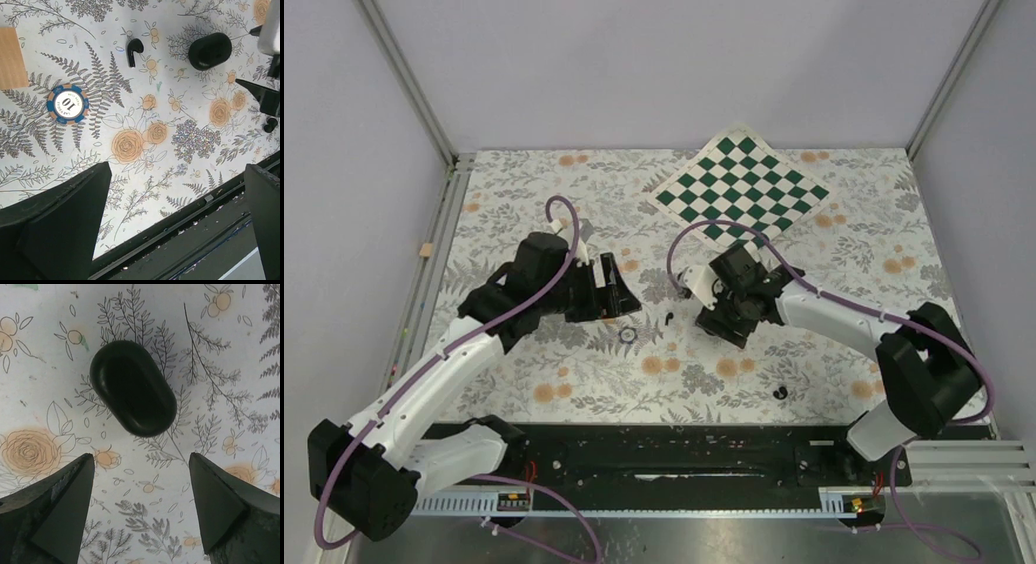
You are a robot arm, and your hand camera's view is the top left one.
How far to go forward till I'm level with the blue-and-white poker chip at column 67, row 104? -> Around 11.6 centimetres to go.
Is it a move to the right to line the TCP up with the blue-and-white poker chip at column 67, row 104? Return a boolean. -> false
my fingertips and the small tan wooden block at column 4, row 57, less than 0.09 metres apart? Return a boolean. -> false
